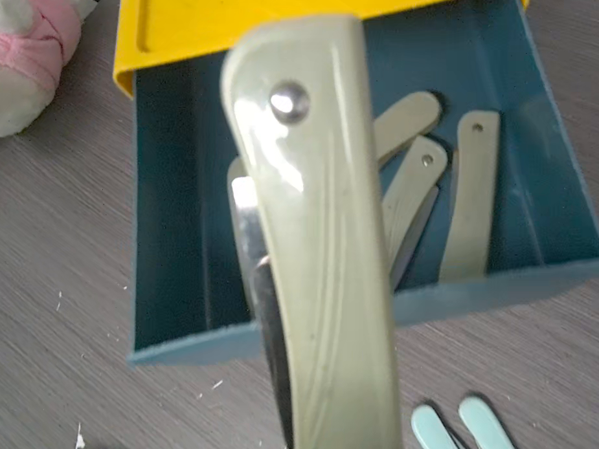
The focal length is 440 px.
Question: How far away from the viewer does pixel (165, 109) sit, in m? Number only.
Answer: 0.242

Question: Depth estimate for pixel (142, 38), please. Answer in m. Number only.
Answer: 0.215

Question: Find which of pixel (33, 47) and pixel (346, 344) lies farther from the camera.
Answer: pixel (33, 47)

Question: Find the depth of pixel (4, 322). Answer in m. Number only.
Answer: 0.476

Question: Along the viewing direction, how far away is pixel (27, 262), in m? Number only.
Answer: 0.493

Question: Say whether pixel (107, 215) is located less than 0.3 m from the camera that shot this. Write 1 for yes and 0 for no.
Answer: 0

